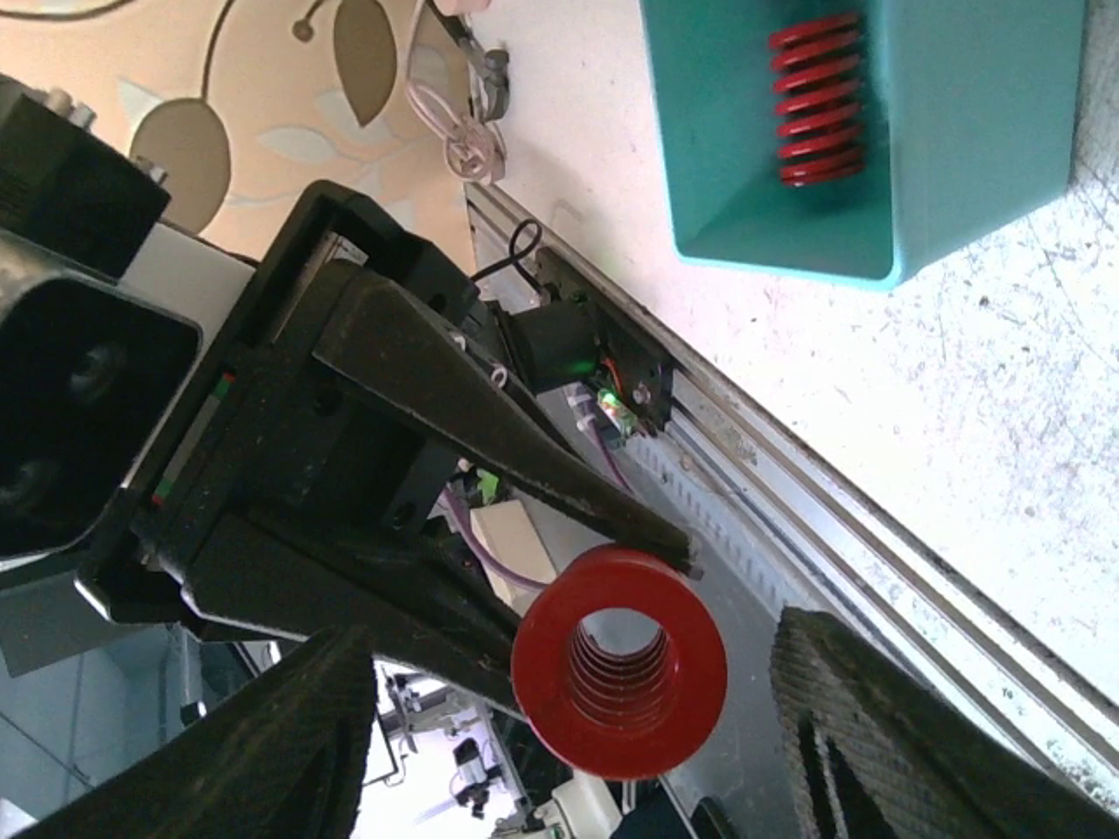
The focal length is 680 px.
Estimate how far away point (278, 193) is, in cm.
68.5
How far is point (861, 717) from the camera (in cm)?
6.5
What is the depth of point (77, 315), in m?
0.104
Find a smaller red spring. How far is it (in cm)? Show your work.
Position in the image: (817, 62)
Endpoints: (780, 103), (855, 97)
Apparent span = sqrt((855 - 780)^2 + (103 - 97)^2) = 75 px
Real span: about 2.6 cm
Depth = focal length * real span / apparent span = 680 * 2.6 / 75 = 23.6 cm
